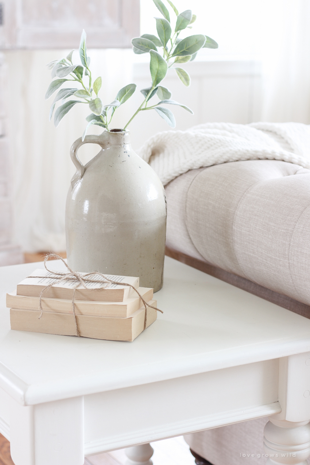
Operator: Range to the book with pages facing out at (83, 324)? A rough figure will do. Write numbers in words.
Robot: One hundred nineteen centimetres
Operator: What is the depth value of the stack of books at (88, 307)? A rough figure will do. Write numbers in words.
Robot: One hundred eighteen centimetres
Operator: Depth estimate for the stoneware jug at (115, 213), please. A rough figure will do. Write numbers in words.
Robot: One hundred thirty-one centimetres
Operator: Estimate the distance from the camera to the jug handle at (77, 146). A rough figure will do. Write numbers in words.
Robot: One hundred thirty-nine centimetres
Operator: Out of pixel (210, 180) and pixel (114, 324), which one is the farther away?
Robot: Pixel (210, 180)
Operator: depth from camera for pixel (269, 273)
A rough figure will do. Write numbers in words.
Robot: One hundred thirty-three centimetres
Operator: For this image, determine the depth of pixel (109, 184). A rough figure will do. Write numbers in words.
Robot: One hundred thirty-two centimetres
